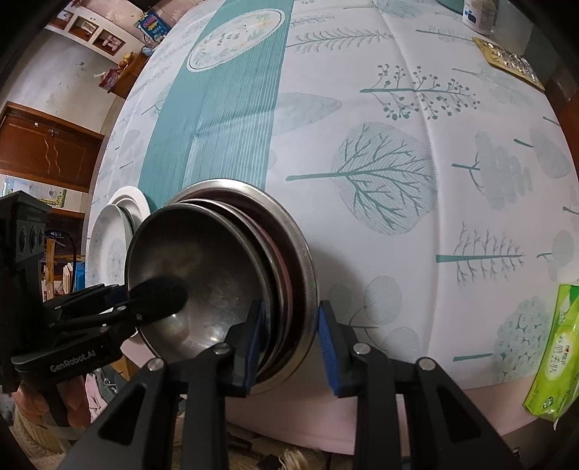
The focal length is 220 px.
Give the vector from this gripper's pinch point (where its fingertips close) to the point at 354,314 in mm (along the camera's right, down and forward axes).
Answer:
(47, 13, 29)

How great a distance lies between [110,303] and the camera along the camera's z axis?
135mm

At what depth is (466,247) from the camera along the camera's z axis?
5.14 inches

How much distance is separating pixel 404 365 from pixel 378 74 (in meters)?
0.246

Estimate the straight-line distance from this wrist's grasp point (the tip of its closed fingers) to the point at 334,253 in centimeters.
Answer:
6.0

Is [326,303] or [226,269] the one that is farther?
[226,269]

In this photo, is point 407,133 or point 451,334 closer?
point 451,334

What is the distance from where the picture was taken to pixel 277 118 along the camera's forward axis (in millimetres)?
194

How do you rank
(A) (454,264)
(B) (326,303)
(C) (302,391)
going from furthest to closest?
(C) (302,391)
(A) (454,264)
(B) (326,303)

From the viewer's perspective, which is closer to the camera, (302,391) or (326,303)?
(326,303)

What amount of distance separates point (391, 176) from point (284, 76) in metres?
0.169

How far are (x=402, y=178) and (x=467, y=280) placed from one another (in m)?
0.096

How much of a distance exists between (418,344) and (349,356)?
4.10 inches

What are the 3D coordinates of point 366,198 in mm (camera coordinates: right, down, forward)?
(58, -39, 161)

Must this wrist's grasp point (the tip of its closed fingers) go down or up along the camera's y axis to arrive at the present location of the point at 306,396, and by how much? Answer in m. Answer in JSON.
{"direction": "down", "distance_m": 0.095}

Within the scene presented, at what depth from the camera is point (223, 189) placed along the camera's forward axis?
0.131 m

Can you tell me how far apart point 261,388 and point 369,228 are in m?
0.137

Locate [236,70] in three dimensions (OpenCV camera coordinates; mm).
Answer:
(-75, -245, 223)

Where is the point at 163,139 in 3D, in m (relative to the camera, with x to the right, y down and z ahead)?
(-0.188, -0.163, 0.259)

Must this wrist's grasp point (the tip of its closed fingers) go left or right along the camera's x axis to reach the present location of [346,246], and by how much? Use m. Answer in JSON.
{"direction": "right", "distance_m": 0.041}

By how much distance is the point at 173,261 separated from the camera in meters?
0.139

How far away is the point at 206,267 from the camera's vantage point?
0.140 metres

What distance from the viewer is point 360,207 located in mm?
162

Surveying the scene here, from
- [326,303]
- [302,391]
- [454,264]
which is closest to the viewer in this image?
[326,303]

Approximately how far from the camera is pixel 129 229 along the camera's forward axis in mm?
220

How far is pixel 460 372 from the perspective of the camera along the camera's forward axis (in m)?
0.121

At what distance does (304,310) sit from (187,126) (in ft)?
0.907
